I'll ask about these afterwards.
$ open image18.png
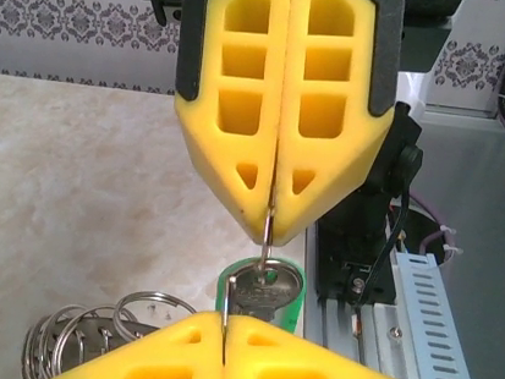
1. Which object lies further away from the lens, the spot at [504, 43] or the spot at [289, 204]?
spot at [504, 43]
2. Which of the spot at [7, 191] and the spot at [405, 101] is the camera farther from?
spot at [7, 191]
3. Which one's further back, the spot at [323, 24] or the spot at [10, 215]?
spot at [10, 215]
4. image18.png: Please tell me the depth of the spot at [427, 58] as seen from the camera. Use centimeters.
16.7
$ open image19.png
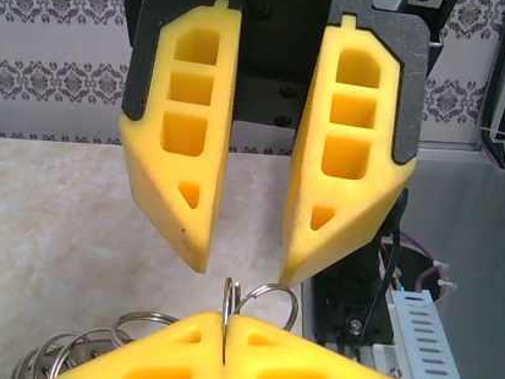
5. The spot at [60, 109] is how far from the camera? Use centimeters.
79.3
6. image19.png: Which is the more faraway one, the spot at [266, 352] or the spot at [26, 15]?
spot at [26, 15]
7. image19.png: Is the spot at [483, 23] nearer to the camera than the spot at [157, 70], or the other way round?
spot at [157, 70]
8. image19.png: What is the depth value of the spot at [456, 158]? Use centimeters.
74.1
